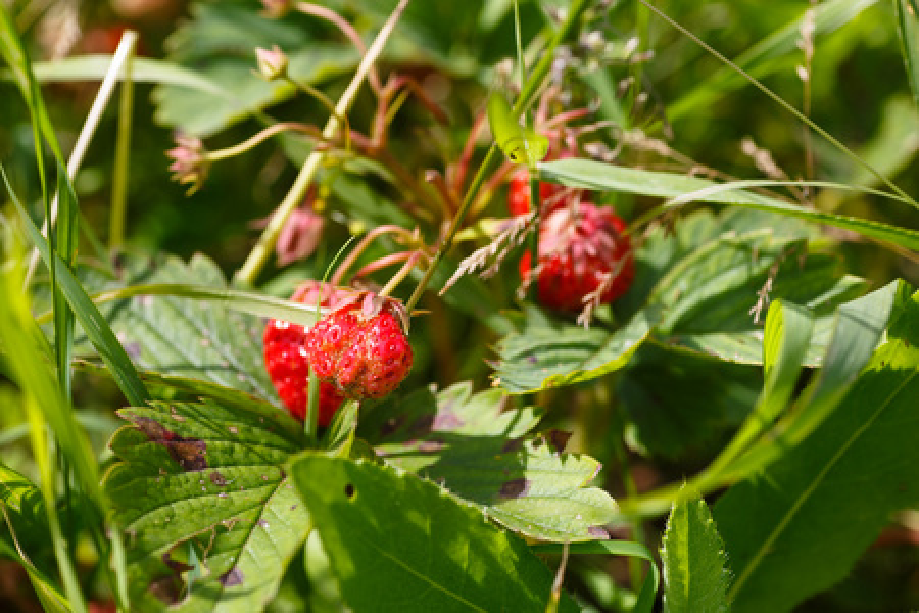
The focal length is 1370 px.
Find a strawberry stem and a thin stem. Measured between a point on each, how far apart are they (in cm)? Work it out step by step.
Strawberry stem: pixel (366, 244), depth: about 15.9 cm
Thin stem: pixel (84, 133), depth: about 16.8 cm
Difference in the image plane: about 3.8 cm
Depth difference = 16.8 - 15.9 = 0.9 cm
Total distance = sqrt(difference in the image plane^2 + depth difference^2) = sqrt(3.8^2 + 0.9^2) = 3.9 cm
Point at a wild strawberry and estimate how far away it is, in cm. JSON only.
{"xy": [295, 356], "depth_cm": 15.1}
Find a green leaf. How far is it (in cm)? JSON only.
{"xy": [493, 460], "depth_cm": 14.7}
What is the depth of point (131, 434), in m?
0.14
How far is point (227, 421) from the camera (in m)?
0.14
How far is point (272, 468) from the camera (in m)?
0.14
